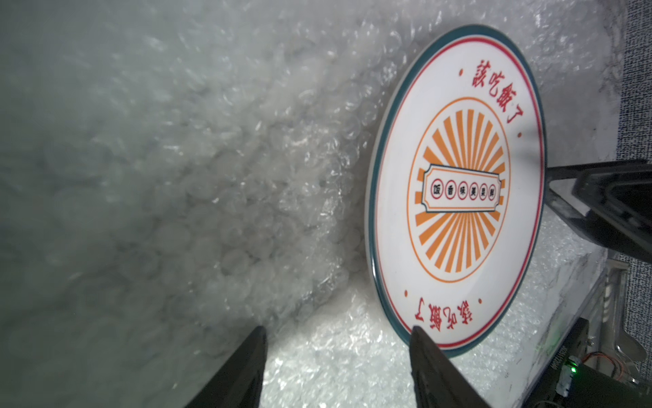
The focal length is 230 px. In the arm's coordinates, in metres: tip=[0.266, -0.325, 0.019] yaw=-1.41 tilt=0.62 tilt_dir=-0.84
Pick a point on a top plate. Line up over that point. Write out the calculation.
Top plate: at (458, 169)
Spot straight below the gripper: (320, 322)
Gap right in the picture ≈ 0.096 m
Gap up in the picture ≈ 0.063 m
Picture right, in the arm's axes = (cos(yaw), sin(yaw)) = (cos(-1.41), sin(-1.41)) = (0.160, -0.987)
Picture up, in the arm's axes = (-sin(yaw), cos(yaw)) = (0.987, 0.160)
Move = gap right × picture right + gap up × picture up = 0.096 × (0.160, -0.987) + 0.063 × (0.987, 0.160) = (0.078, -0.085) m
Target = tip + move = (0.266, -0.325) + (0.078, -0.085) = (0.344, -0.410) m
Length of the move = √(0.078² + (-0.085)²) = 0.115 m
Lined up before moving (within 0.02 m)? 0.115 ≥ 0.02, so no
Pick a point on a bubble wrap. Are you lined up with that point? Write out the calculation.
Bubble wrap: at (188, 118)
Spot straight below the gripper: (320, 322)
Gap right in the picture ≈ -0.044 m
Gap up in the picture ≈ 0.079 m
Picture right, in the arm's axes = (cos(yaw), sin(yaw)) = (cos(-1.41), sin(-1.41)) = (0.160, -0.987)
Picture up, in the arm's axes = (-sin(yaw), cos(yaw)) = (0.987, 0.160)
Move = gap right × picture right + gap up × picture up = -0.044 × (0.160, -0.987) + 0.079 × (0.987, 0.160) = (0.071, 0.056) m
Target = tip + move = (0.266, -0.325) + (0.071, 0.056) = (0.337, -0.269) m
Length of the move = √(0.071² + 0.056²) = 0.090 m
Lined up (within 0.02 m)? 0.090 ≥ 0.02, so no
